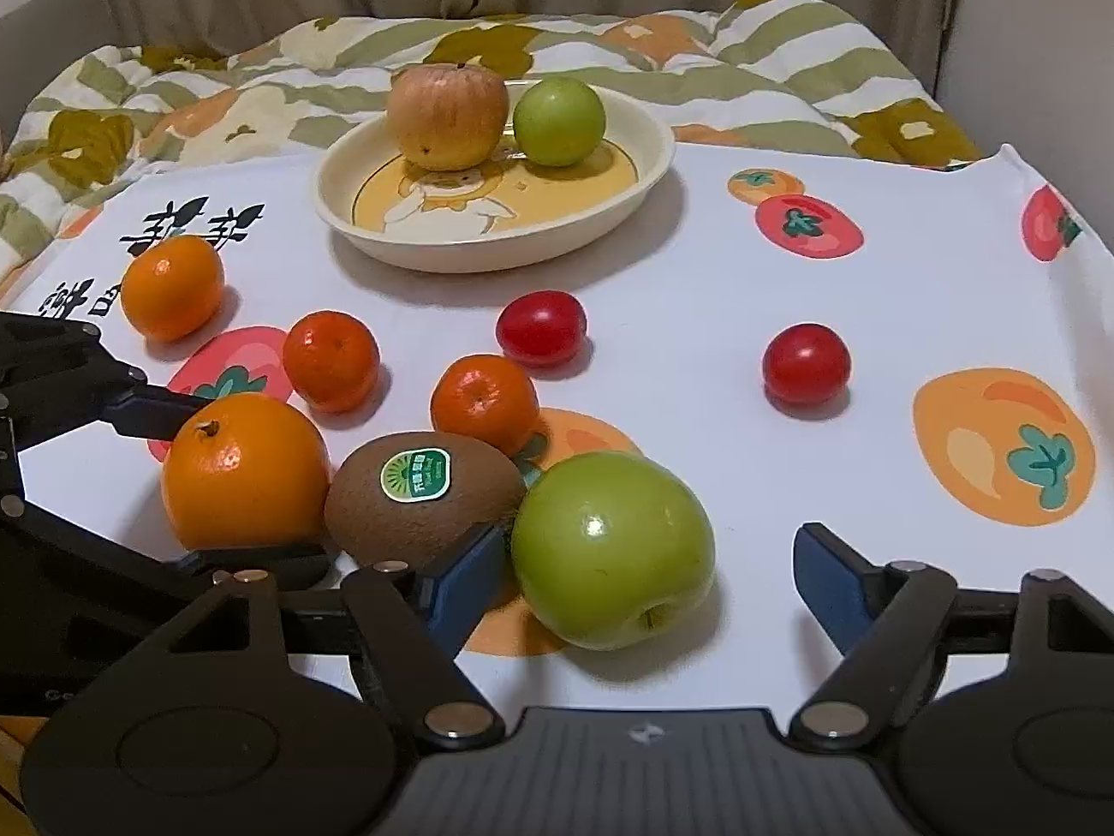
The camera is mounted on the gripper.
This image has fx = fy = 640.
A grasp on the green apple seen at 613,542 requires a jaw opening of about 4.5 cm.
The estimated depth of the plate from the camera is 33.5 cm.
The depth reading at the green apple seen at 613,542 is 13.1 cm.
